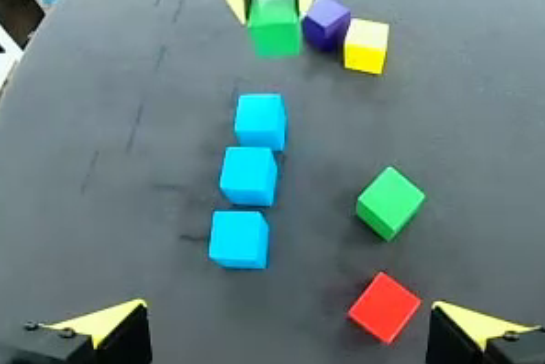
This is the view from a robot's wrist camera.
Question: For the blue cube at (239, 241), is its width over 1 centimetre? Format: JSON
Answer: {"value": true}

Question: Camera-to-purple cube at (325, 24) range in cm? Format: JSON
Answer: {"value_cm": 29.3}

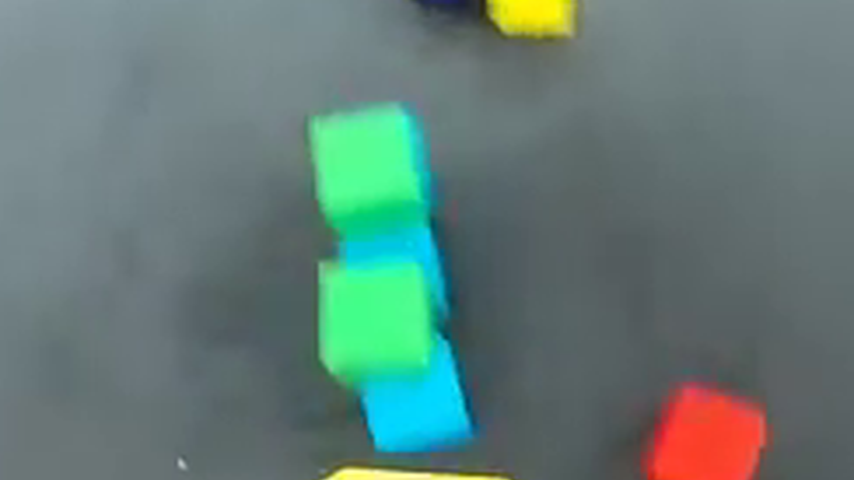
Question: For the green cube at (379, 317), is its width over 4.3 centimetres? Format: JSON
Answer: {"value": false}

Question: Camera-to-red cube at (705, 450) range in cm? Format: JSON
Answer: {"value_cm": 21.6}

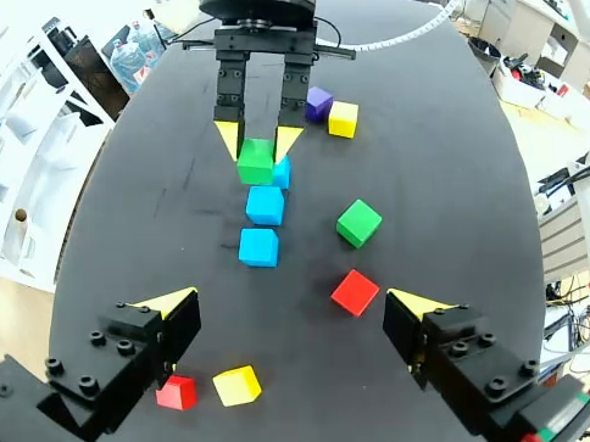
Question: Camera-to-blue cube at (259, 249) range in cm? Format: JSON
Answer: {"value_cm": 22.7}

